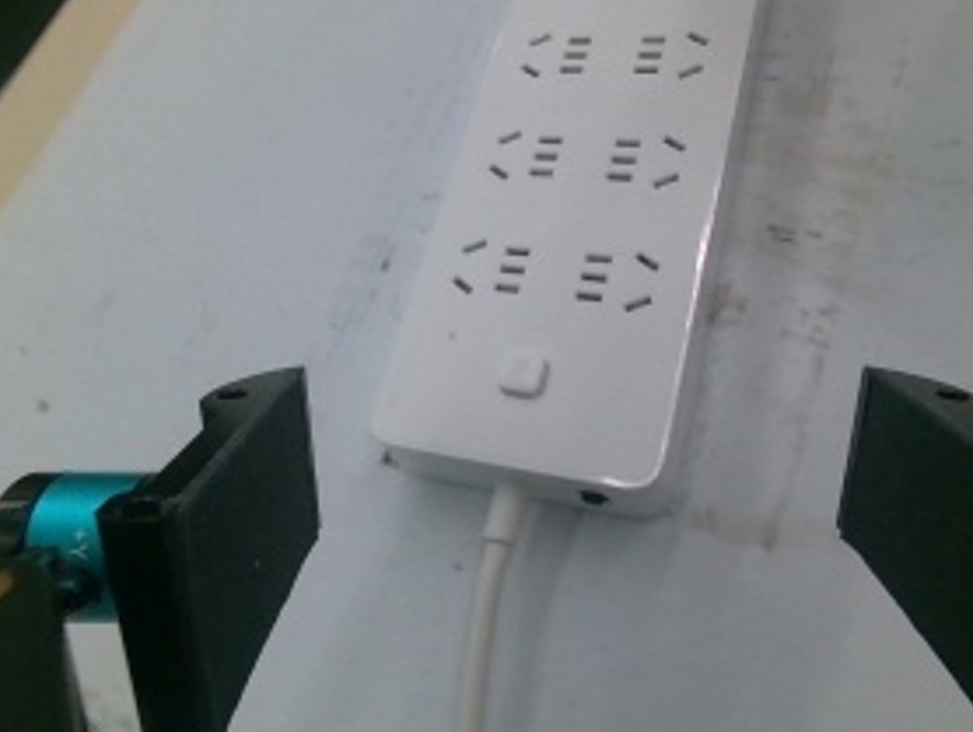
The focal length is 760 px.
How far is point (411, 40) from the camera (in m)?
0.335
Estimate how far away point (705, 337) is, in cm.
22.1
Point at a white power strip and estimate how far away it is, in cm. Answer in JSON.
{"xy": [582, 232], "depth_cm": 22.6}
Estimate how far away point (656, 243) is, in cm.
21.8
